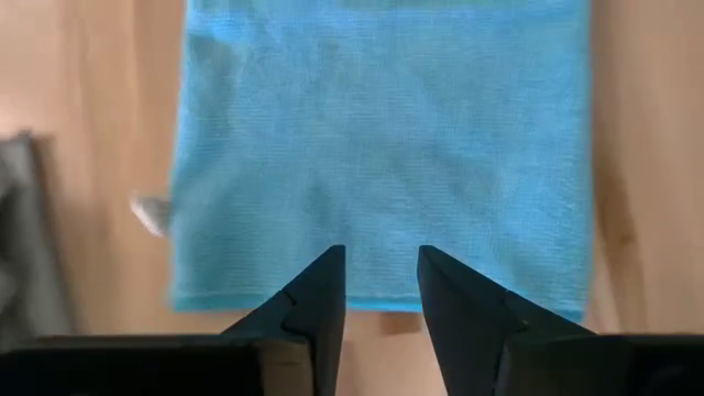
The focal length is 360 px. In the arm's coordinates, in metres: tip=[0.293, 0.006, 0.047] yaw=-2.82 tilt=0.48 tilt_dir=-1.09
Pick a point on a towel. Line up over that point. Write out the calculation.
Towel: at (380, 154)
Going straight down, the gripper lands at: (387, 257)
Gap right in the picture: about -0.003 m
Gap up in the picture: about 0.049 m
Picture right, in the arm's axes = (cos(yaw), sin(yaw)) = (cos(-2.82), sin(-2.82)) = (-0.949, -0.316)
Picture up, in the arm's axes = (-sin(yaw), cos(yaw)) = (0.316, -0.949)
Move = gap right * picture right + gap up * picture up = -0.003 * (-0.949, -0.316) + 0.049 * (0.316, -0.949) = (0.018, -0.046) m
Goal = tip + move = (0.293, 0.006) + (0.018, -0.046) = (0.311, -0.040) m
Length of the move = sqrt(0.018^2 + (-0.046)^2) = 0.049 m
Lined up before moving (within 0.02 m)? 0.049 >= 0.02, so no
